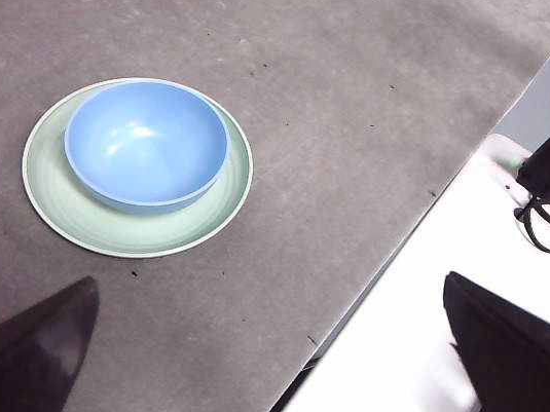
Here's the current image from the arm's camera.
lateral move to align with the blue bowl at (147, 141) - 12.4 cm left.
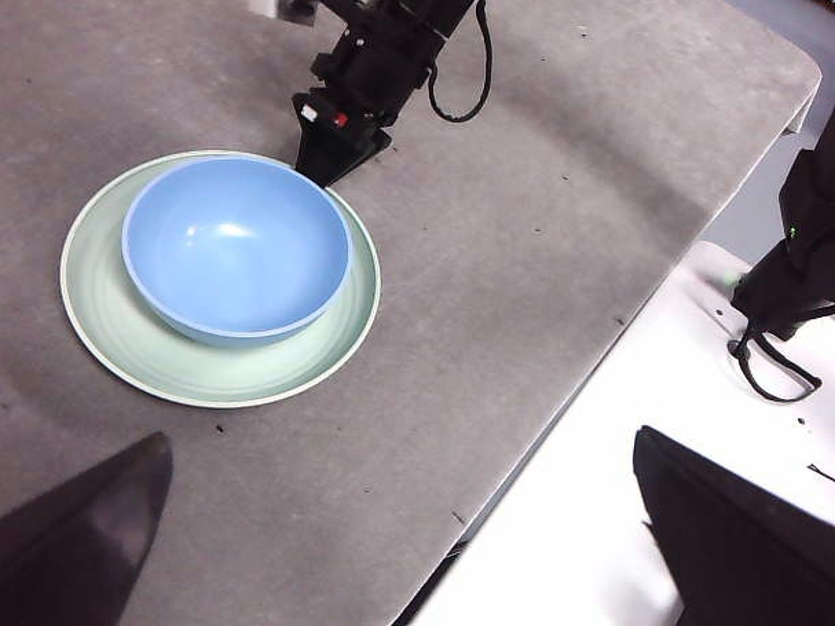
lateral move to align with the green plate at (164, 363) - 15.4 cm left.
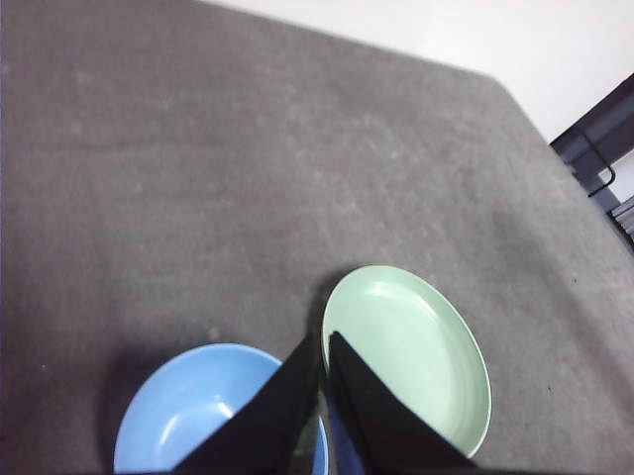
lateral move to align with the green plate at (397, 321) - 7.8 cm right.
